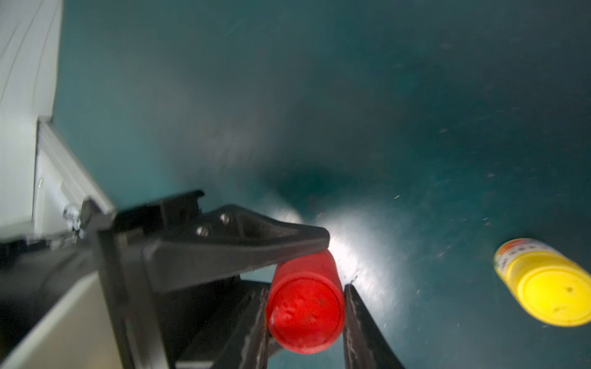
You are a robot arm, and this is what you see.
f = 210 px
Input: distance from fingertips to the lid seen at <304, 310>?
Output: 1.5 cm
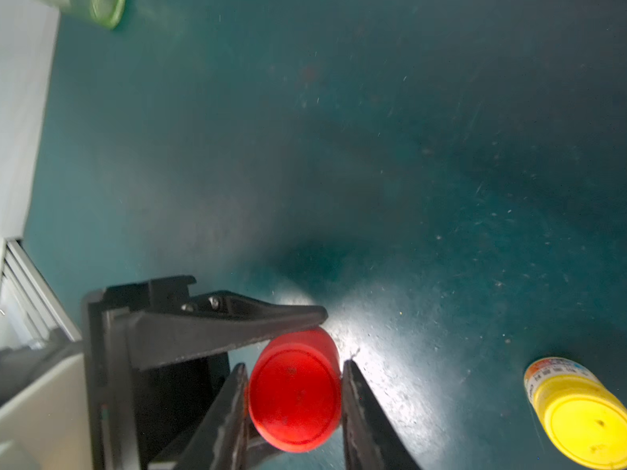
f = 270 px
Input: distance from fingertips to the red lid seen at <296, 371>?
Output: 0.4 cm
